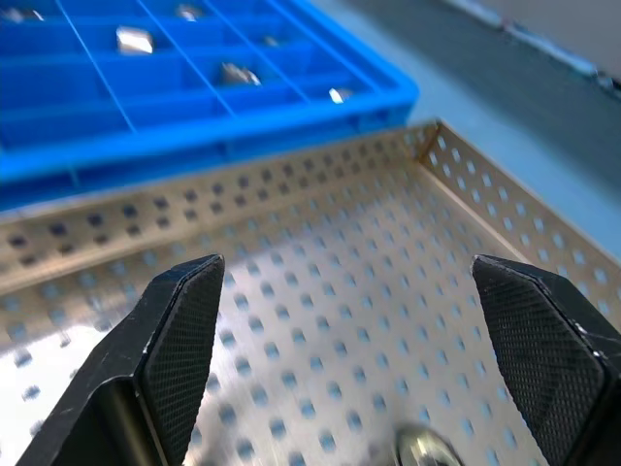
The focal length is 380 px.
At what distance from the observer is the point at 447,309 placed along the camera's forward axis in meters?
0.209

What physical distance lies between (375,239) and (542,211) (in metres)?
0.108

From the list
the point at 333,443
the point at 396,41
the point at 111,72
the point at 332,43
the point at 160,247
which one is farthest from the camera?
the point at 396,41

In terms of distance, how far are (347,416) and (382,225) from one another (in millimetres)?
120

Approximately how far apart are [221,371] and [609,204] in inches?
12.84

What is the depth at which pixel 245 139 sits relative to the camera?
0.199 meters

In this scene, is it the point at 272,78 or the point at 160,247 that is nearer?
the point at 160,247

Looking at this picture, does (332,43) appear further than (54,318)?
Yes

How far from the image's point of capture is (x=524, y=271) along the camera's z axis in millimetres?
82

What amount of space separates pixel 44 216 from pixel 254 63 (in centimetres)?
19.7

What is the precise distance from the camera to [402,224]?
0.246 meters

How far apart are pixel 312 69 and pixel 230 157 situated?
15.3 cm

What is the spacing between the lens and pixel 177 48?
10.27 inches

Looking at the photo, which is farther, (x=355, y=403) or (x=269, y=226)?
(x=269, y=226)

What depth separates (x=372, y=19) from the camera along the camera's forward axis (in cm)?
47.8

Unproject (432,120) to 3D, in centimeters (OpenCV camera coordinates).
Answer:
(9.2, -8.2, 27.5)

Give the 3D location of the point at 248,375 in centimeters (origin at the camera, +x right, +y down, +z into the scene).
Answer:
(-2.4, 6.1, 16.4)

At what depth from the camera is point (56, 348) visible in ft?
0.497

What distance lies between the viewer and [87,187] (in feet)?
0.552

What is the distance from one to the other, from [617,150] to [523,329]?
0.412m

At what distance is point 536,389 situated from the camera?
7.3 centimetres

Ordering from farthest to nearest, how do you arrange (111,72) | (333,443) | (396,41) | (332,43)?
(396,41)
(332,43)
(111,72)
(333,443)

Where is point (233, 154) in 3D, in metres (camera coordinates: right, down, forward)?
(-0.038, -0.042, 0.203)
